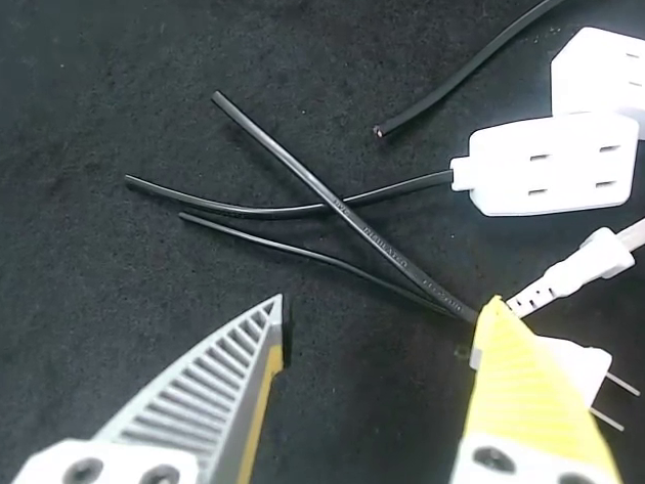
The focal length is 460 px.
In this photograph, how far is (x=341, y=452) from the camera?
156 mm

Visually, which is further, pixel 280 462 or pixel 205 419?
pixel 280 462

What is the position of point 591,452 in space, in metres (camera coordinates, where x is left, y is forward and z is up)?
(-0.044, 0.078, -0.035)

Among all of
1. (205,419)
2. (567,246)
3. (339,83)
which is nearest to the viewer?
(205,419)

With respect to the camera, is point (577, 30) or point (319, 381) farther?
point (577, 30)

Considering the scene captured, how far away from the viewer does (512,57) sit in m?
0.192

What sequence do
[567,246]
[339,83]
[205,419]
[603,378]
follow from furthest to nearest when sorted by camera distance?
[339,83] > [567,246] > [603,378] > [205,419]

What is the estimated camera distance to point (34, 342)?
0.170 m

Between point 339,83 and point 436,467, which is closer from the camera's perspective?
point 436,467

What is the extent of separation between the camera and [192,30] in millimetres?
201

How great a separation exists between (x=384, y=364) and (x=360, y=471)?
35mm

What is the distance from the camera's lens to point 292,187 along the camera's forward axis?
0.593 feet

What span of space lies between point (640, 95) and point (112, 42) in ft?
0.681

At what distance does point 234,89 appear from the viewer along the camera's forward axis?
0.193m

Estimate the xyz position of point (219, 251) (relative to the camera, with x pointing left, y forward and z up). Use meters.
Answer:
(0.039, 0.175, -0.003)

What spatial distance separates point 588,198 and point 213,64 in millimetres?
152

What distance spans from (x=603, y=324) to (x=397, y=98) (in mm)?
112

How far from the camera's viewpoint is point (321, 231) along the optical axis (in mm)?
176

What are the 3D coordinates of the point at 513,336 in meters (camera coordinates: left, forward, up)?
(-0.047, 0.116, -0.023)

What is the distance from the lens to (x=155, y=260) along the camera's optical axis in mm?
176

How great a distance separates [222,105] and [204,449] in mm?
143

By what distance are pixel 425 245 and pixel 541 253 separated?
4.1cm

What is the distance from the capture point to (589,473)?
0.237 ft
